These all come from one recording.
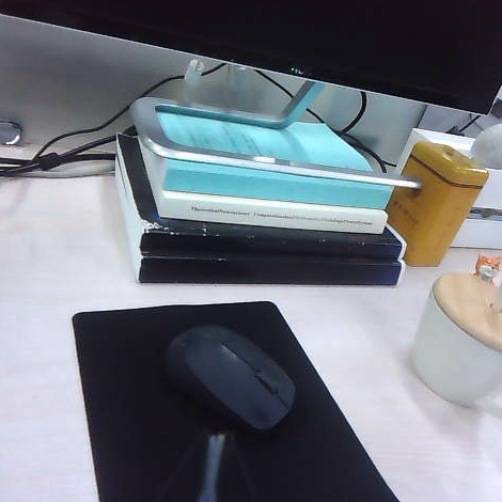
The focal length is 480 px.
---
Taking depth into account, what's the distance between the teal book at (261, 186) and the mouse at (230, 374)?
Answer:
20.9 centimeters
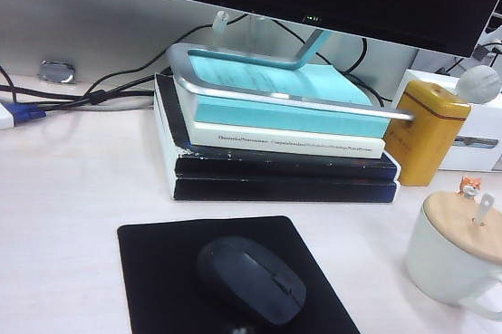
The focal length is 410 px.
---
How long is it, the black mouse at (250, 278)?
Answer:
9.5 centimeters
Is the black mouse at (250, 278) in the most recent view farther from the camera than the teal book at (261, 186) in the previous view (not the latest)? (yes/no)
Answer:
No
